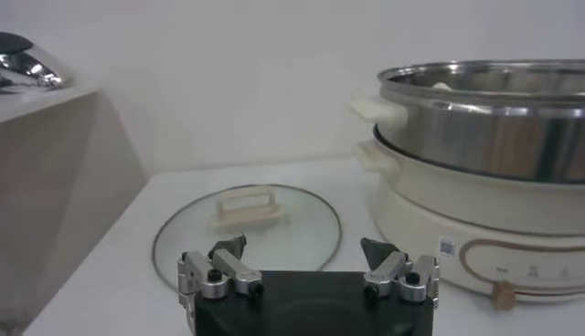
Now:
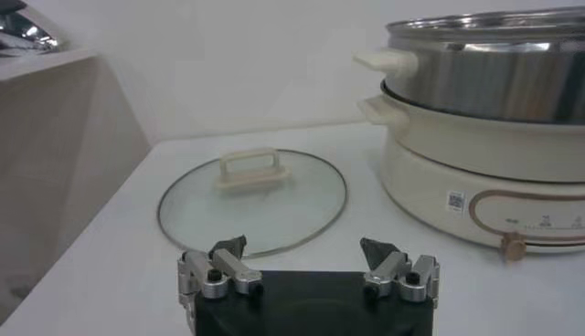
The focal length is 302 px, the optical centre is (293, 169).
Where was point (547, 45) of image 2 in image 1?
[526, 110]
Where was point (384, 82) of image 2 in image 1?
[376, 127]
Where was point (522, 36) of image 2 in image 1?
[502, 100]
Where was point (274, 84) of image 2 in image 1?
[271, 119]
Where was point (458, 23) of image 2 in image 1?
[446, 69]
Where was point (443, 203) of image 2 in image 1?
[435, 248]
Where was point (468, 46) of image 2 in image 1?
[453, 105]
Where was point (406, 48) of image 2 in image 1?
[396, 100]
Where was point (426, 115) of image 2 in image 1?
[416, 165]
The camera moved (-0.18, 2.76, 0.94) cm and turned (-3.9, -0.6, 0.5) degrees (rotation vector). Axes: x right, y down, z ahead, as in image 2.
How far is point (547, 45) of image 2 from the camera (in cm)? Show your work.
Same point in image 1: (526, 110)
Lens distortion: small
Without the rotation = (526, 110) rotated by (3.9, 0.6, -0.5) degrees = (534, 86)
Shift in y = 86 − 45 = 41 px
Pixels from centre = 86 − 169 = -83 px
Depth = (focal length × move down − pixels from centre × move ahead) / shift = (302 × 2.76 − (-83) × 0.94) / 41 = (833.52 − (-78.02)) / 41 = 911.54 / 41 = 22.2 cm
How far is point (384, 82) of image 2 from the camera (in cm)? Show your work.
Same point in image 1: (376, 127)
Lens distortion: small
Without the rotation = (376, 127) rotated by (3.9, 0.6, -0.5) degrees = (380, 105)
Shift in y = 105 − 82 = 23 px
Pixels from centre = 105 − 169 = -64 px
Depth = (focal length × move down − pixels from centre × move ahead) / shift = (302 × 2.76 − (-64) × 0.94) / 23 = (833.52 − (-60.16)) / 23 = 893.68 / 23 = 38.9 cm
